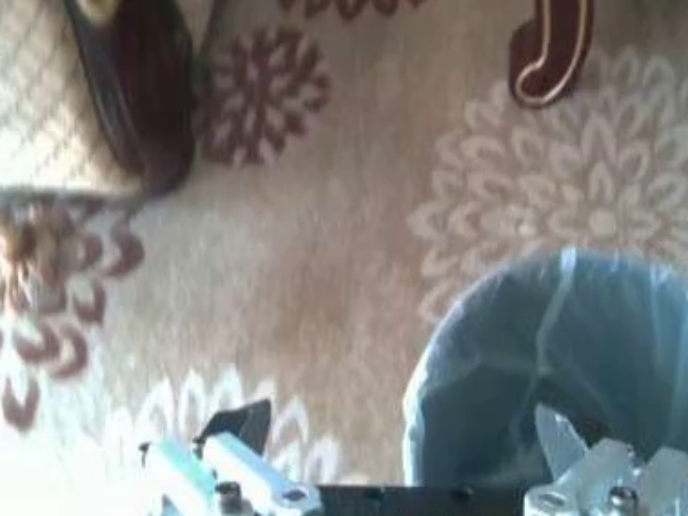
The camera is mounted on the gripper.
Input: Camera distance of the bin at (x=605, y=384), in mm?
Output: 473 millimetres
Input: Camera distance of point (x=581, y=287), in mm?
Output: 413 millimetres
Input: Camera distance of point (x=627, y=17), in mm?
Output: 806 millimetres
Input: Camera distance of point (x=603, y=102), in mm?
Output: 745 millimetres
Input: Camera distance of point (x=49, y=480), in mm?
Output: 684 millimetres
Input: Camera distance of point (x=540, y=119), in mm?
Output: 749 millimetres
